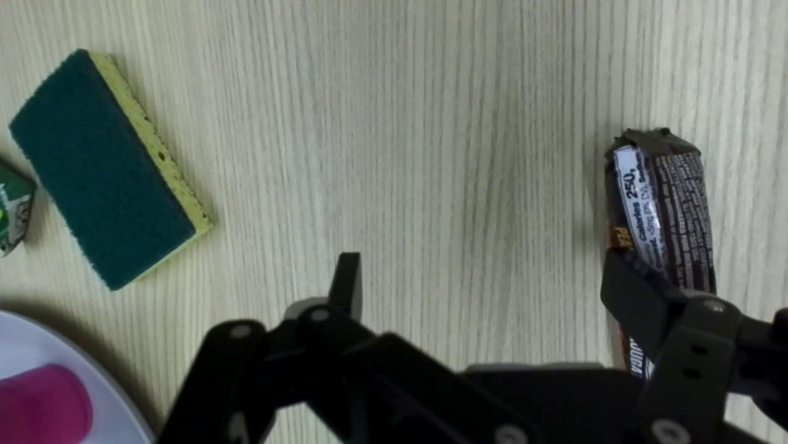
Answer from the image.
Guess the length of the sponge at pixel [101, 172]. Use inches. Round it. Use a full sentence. In real life, the sponge at pixel [101, 172] is about 4in long.
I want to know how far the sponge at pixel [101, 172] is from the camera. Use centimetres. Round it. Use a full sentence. The distance from the camera to the sponge at pixel [101, 172] is 23cm.
